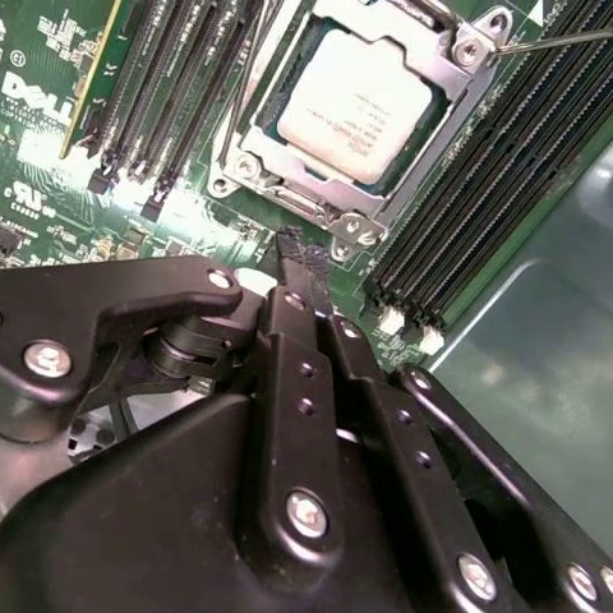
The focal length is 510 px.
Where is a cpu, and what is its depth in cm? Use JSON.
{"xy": [355, 100], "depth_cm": 17.2}
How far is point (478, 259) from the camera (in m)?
0.206
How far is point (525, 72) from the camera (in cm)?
17.4
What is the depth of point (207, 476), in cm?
7.0
